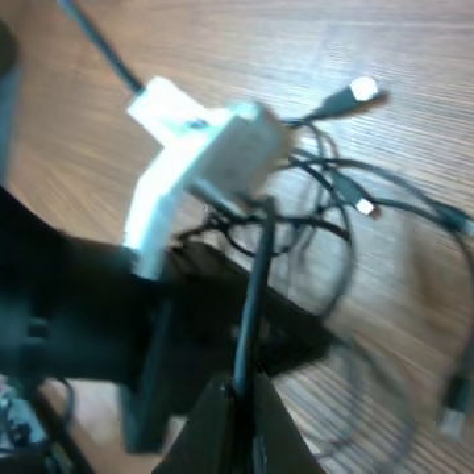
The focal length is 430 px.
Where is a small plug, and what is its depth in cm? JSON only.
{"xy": [454, 406], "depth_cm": 23.4}
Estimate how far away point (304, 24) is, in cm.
34.2
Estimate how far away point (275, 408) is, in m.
0.07
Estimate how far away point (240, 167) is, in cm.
16.2
